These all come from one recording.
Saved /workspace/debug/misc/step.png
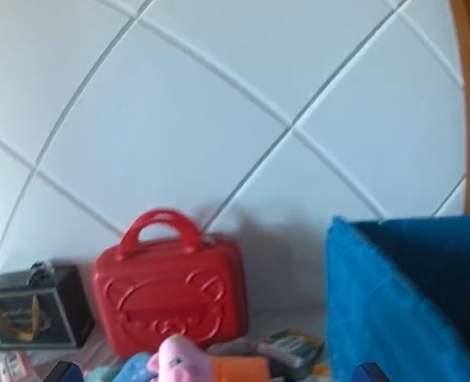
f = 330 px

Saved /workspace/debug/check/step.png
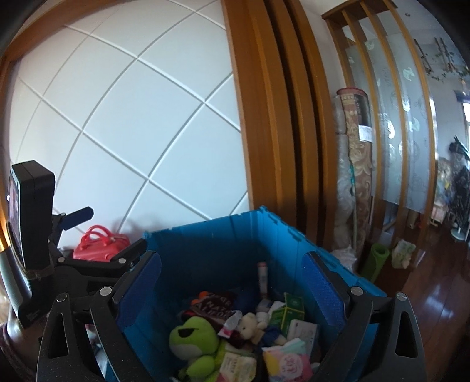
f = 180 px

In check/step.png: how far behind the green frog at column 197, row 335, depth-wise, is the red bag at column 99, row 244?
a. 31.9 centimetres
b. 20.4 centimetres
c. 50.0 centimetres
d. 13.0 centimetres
a.

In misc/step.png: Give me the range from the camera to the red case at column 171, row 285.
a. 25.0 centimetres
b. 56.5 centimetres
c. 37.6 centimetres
b.

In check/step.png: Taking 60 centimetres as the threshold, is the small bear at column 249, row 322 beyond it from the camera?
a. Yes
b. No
b.

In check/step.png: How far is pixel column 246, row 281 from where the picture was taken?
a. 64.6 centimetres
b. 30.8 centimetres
a.

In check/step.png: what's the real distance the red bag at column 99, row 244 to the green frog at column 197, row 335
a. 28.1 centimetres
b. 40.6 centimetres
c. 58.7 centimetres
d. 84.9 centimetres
c.

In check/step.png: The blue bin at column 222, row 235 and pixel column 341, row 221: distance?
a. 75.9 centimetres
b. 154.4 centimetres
a.

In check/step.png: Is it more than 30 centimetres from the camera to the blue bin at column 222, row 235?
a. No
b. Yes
b.

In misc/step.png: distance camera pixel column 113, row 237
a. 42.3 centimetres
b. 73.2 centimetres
b.

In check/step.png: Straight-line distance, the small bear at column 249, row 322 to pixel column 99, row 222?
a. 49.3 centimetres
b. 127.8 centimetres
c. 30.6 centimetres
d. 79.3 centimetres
d.

